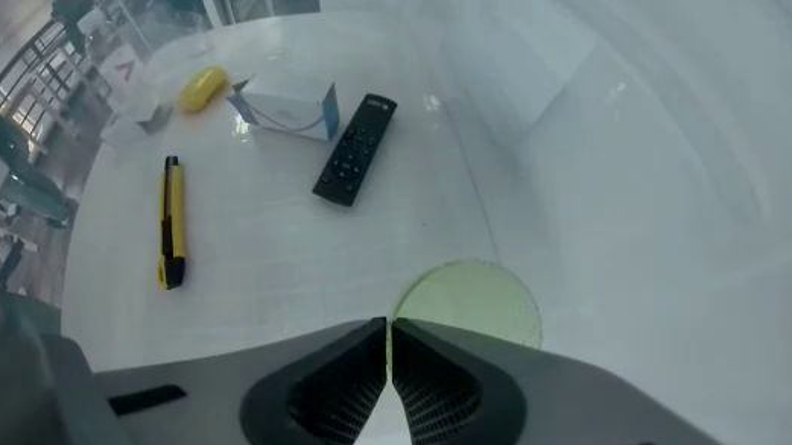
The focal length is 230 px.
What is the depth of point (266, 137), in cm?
27.4
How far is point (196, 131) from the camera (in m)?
0.269
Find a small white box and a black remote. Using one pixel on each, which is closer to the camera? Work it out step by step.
Small white box: pixel (288, 110), depth ≈ 23.8 cm
Black remote: pixel (356, 148), depth ≈ 26.7 cm
Compare the depths: 23.8 < 26.7
Closer to the camera: small white box
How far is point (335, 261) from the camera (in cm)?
23.2
